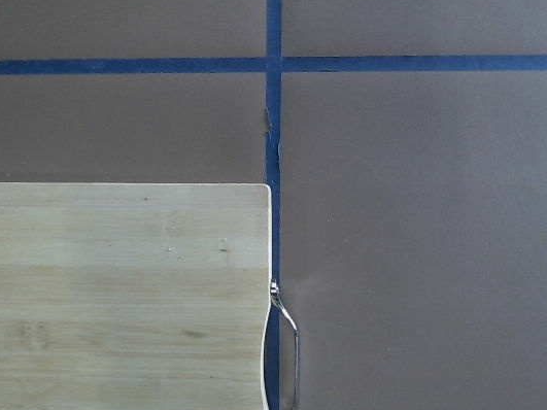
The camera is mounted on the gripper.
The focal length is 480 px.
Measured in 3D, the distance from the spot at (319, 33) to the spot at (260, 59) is four centimetres.
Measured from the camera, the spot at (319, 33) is thirty-two centimetres away.
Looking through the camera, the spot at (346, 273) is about thirty-two centimetres away.
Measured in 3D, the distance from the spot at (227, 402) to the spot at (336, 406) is seven centimetres.
